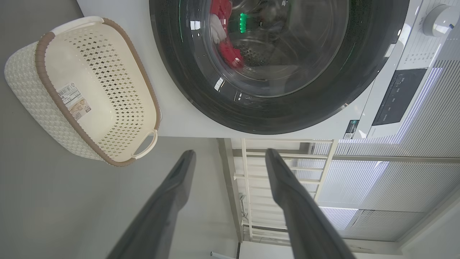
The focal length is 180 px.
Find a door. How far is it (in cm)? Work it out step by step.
Position in the image: (359, 71)
Edge pixels: (166, 67), (382, 67)
Size in pixels = 382 - 166 = 216 px
Real size ~ 46.2 cm
Distance = focal length * real size / size in pixels = 180 * 46.2 / 216 = 38.5 cm
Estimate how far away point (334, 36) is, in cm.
36.3
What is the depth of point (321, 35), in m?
0.39
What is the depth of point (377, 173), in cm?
149.3
